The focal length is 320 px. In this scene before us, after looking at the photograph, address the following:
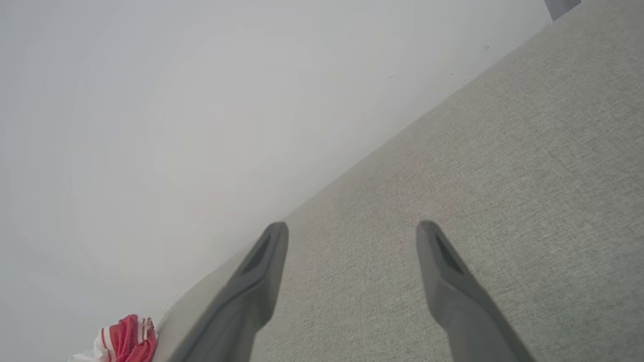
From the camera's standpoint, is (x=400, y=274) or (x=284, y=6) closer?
(x=400, y=274)

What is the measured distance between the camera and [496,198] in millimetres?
222

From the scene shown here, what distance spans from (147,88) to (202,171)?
0.615 feet

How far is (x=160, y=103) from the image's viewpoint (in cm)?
60.7

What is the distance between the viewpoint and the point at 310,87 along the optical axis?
56.5 cm

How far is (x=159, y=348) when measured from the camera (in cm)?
55.9

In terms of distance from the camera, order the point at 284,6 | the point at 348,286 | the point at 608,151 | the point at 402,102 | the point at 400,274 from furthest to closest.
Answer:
the point at 402,102 > the point at 284,6 > the point at 348,286 > the point at 400,274 > the point at 608,151

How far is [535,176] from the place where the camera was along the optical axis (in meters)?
0.209

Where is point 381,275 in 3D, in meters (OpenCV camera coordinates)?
(0.049, 0.078, 0.260)

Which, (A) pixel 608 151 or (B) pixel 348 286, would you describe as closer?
(A) pixel 608 151

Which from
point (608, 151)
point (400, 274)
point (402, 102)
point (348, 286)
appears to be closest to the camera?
point (608, 151)

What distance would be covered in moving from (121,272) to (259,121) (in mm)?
638

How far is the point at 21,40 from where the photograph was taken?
563 millimetres

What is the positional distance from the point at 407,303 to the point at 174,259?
0.782 metres

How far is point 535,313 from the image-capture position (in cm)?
16.1

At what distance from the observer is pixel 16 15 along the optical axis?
535mm

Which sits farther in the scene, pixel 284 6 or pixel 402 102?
pixel 402 102

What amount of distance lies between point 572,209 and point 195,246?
2.631ft

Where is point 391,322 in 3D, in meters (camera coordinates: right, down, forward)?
(0.050, 0.101, 0.224)

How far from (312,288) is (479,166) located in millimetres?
193

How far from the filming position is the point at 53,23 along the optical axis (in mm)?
545

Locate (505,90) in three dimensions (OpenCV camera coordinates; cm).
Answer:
(18.2, -9.0, 30.1)

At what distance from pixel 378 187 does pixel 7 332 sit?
3.657 ft
